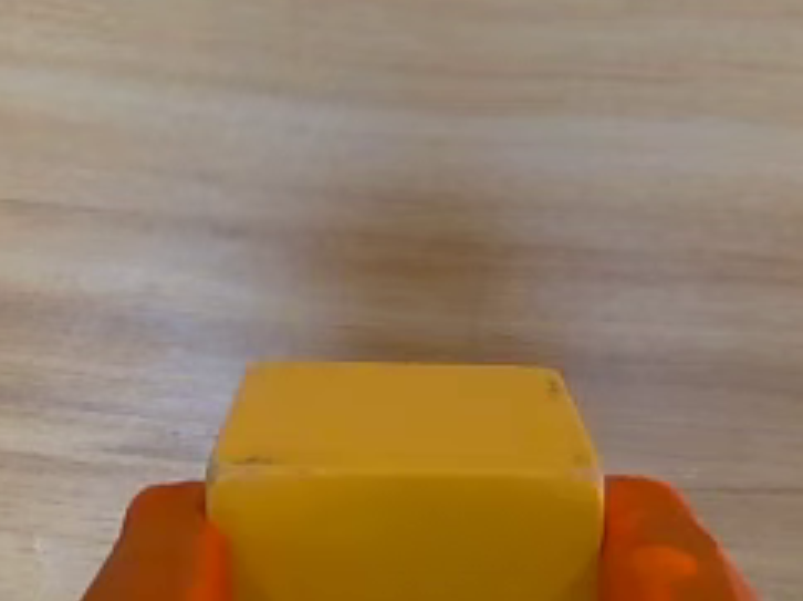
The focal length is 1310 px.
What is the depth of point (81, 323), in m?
0.234
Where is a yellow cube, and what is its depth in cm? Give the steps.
Location: (406, 513)
Edge pixels: (238, 587), (596, 594)
Span in pixels = sqrt((596 - 238)^2 + (594 - 587)^2) = 358 px
Physical span: about 3.7 cm
Distance from the camera = focal length * physical span / span in pixels = 1310 * 3.7 / 358 = 13.5 cm
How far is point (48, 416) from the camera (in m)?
0.239
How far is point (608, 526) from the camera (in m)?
0.134
